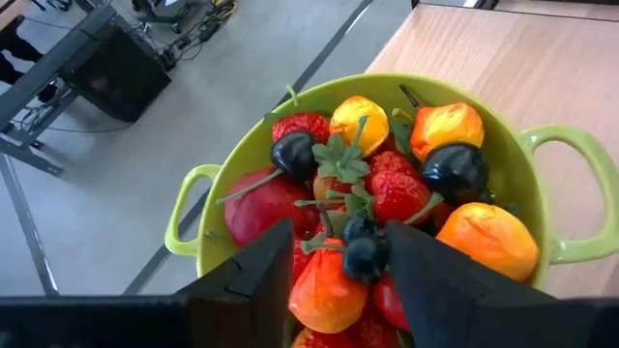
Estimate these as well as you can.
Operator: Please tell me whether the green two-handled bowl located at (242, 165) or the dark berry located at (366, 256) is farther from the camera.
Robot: green two-handled bowl
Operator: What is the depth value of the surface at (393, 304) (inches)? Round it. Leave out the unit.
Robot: 4
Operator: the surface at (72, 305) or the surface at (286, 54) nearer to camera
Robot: surface at (72, 305)
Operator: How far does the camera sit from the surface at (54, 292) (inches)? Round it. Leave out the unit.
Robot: 71
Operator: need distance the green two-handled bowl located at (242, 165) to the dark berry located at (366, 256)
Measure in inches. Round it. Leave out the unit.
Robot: 4
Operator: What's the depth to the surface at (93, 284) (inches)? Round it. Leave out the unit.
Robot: 68
